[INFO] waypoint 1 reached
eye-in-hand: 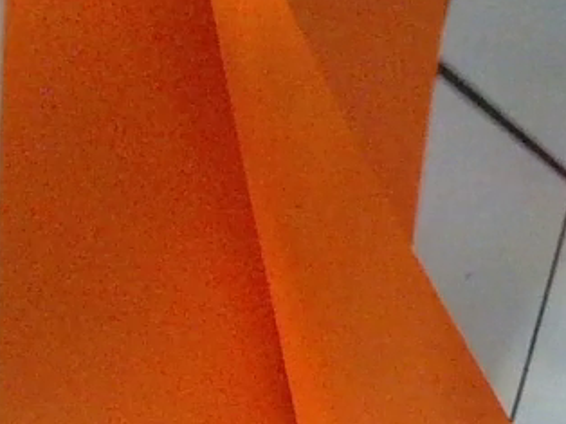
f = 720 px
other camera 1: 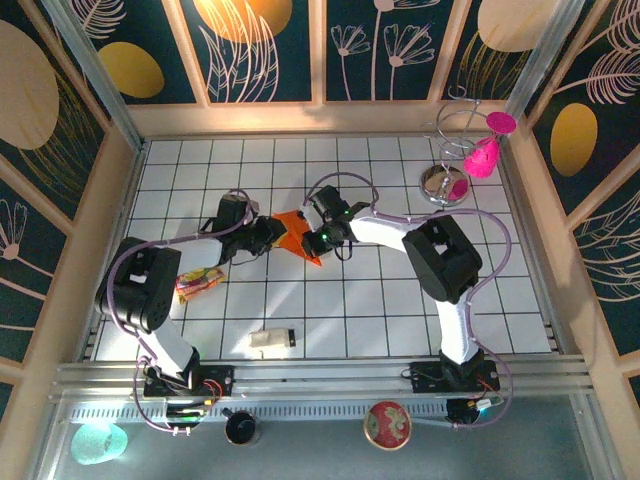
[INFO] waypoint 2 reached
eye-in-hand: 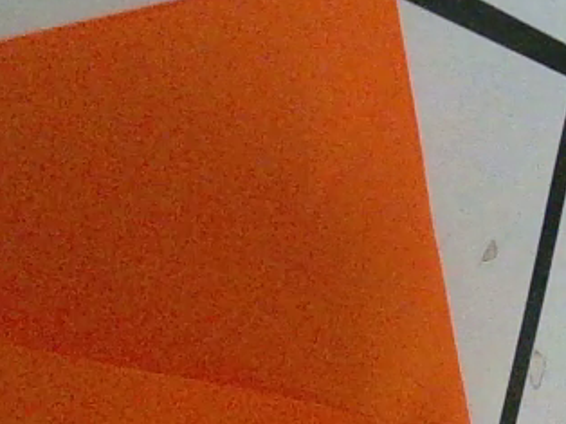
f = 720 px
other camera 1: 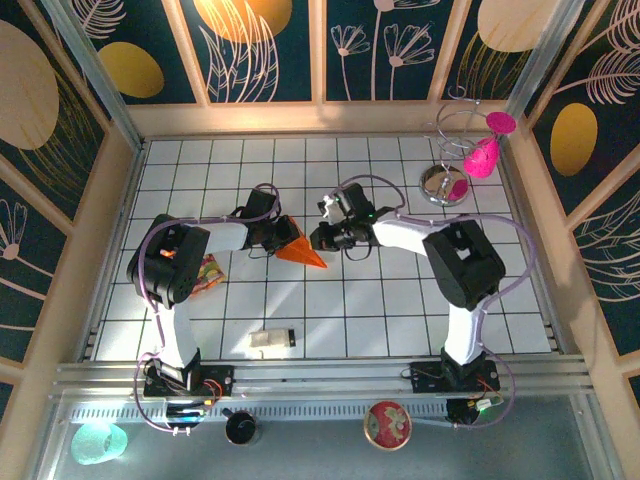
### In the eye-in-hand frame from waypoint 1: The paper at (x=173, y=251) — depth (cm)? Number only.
12.1

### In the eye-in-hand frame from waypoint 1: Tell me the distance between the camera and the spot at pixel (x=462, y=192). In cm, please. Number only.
18.3

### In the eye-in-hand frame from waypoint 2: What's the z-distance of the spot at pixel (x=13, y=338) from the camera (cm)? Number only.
6.2

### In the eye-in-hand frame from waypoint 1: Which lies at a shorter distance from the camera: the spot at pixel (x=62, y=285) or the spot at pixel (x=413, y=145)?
spot at pixel (x=62, y=285)

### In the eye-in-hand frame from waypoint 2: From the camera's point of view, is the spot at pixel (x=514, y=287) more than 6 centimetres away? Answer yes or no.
yes

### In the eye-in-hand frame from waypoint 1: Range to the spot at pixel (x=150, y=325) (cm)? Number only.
12.0

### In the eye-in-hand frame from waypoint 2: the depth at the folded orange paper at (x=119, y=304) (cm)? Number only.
6.6

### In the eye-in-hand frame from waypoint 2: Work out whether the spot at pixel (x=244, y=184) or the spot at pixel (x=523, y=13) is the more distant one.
spot at pixel (x=523, y=13)

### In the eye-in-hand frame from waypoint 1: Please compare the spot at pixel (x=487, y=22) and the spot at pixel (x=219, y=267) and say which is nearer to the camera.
spot at pixel (x=219, y=267)

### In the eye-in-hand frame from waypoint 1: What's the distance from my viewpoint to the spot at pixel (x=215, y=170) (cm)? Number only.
12.5

